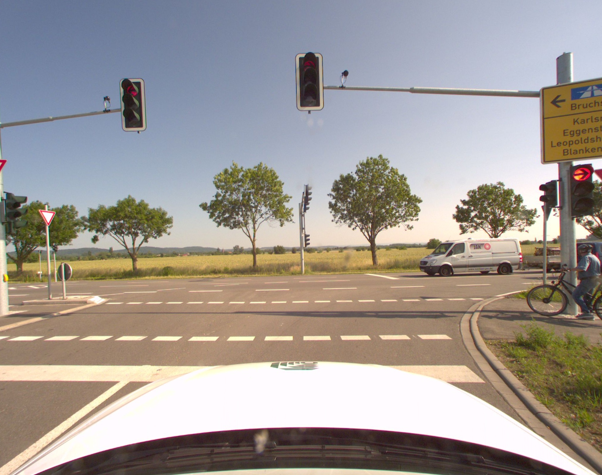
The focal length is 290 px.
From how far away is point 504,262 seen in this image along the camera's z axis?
18234 millimetres

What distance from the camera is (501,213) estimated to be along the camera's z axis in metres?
33.1

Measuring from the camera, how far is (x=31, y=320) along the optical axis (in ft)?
22.0

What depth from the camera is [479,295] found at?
9755 mm

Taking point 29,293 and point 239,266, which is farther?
point 239,266

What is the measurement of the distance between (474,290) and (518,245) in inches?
402

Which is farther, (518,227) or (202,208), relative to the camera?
(518,227)

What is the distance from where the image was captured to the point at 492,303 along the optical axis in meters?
8.15

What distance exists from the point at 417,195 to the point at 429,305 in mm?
27407

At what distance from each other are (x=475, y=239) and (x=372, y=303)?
509 inches

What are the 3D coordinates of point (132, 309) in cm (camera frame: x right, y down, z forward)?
(-490, 207, 809)

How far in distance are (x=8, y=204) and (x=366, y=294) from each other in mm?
11166

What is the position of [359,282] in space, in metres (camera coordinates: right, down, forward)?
(3.05, 2.37, 15.33)

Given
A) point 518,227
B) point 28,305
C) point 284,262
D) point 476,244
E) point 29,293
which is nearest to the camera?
point 28,305

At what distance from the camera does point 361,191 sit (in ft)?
98.5

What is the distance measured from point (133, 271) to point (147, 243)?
5678mm

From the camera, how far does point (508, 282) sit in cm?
1340

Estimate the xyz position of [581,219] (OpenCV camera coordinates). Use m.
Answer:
(34.78, -2.12, 37.45)

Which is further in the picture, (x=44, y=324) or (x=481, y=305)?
(x=481, y=305)

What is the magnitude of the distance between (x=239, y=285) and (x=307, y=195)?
25.1ft

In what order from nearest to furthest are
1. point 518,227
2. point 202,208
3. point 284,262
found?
point 202,208, point 518,227, point 284,262

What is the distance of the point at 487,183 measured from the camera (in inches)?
1388

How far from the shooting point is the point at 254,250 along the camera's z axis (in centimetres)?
3342
